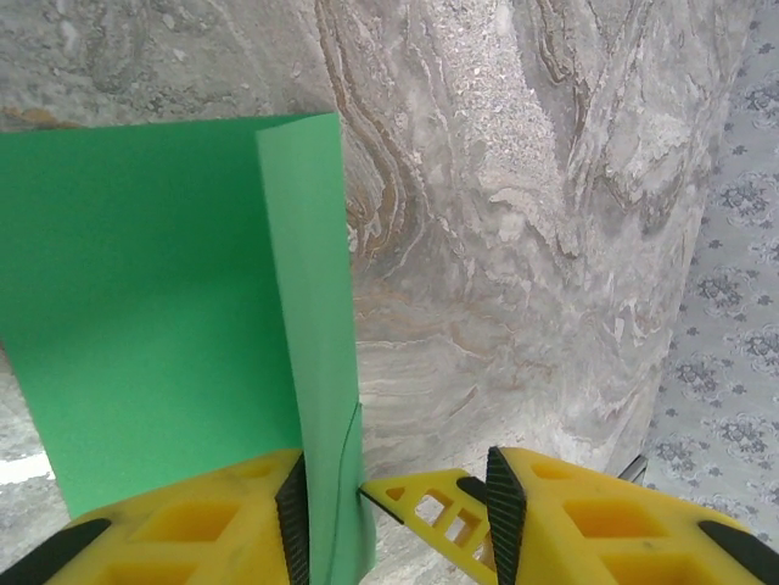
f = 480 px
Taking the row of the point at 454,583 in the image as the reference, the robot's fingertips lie above it.
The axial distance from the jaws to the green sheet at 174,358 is 3 cm.
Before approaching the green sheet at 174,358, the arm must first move 6 cm to the left and 0 cm up.
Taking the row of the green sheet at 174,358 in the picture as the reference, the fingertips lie below it.
